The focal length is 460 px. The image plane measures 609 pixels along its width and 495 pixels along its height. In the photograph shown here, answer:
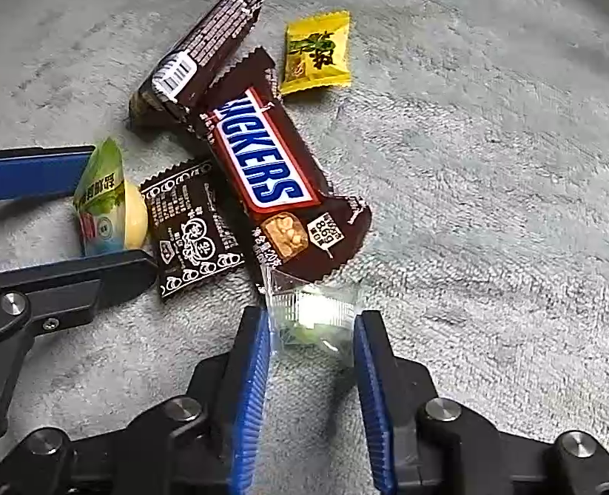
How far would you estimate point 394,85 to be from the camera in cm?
16.5

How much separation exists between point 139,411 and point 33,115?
0.152 metres

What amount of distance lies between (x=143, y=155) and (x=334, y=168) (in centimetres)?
7.5

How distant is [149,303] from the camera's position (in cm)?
14.4

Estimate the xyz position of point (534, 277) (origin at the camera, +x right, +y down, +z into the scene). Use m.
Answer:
(0.072, 0.010, 0.131)

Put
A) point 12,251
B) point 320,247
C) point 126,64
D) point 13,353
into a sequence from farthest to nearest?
point 126,64, point 12,251, point 320,247, point 13,353

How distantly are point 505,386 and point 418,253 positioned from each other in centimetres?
5.0

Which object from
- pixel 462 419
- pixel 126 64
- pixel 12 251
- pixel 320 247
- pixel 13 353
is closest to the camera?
pixel 462 419

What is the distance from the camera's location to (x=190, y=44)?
0.151 m

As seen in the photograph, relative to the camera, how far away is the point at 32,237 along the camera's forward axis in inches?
6.34

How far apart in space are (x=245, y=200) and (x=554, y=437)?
119mm

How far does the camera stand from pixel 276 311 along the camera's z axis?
132mm

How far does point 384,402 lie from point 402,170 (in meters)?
0.089

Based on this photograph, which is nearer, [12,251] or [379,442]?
[379,442]

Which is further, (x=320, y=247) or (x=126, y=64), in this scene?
(x=126, y=64)

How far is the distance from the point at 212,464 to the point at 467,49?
175mm

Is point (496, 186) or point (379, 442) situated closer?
point (379, 442)

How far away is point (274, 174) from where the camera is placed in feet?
0.452

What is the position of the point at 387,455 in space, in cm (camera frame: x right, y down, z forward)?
(1.4, 3.6, 7.3)

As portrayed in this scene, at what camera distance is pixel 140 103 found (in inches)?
6.25

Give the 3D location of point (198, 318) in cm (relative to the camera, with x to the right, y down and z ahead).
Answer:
(-3.3, 2.3, 14.1)

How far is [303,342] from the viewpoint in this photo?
0.429ft

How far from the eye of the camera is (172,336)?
0.140m
